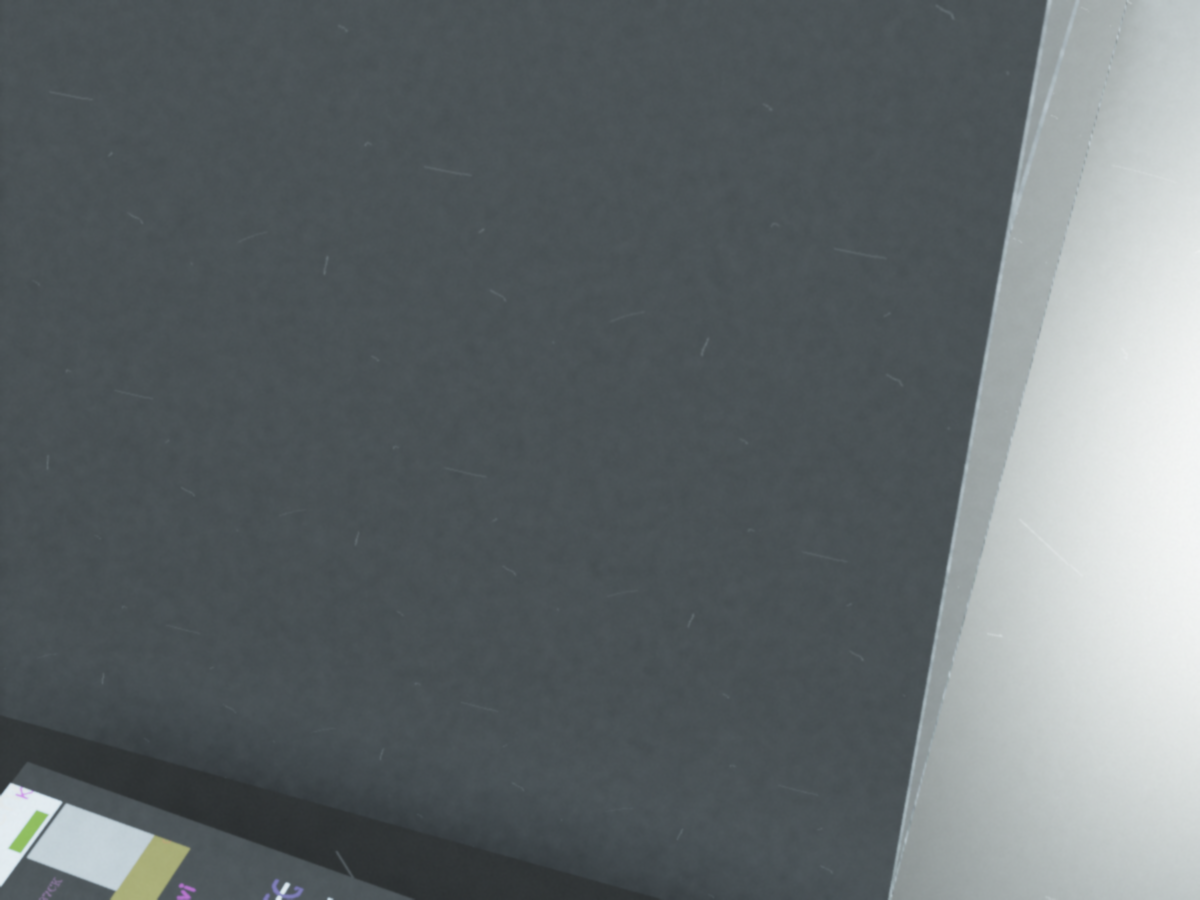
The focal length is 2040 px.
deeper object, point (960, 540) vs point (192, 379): point (960, 540)
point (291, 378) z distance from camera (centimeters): 33.8
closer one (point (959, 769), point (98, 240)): point (98, 240)
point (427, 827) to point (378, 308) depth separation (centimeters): 9.5
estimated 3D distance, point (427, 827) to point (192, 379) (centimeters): 11.8
